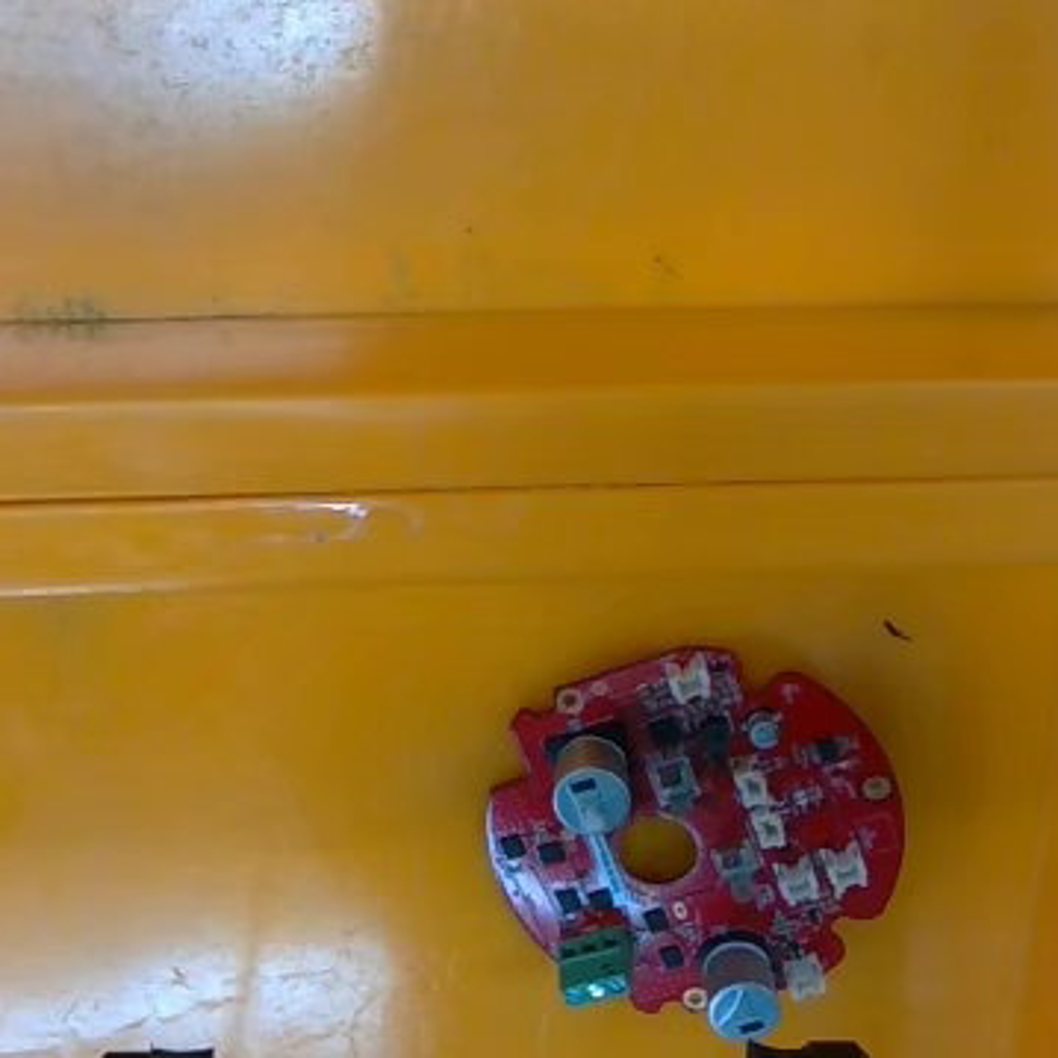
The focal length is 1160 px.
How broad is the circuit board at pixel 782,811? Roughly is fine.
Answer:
9 cm
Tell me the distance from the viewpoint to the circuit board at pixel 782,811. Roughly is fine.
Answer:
25 cm
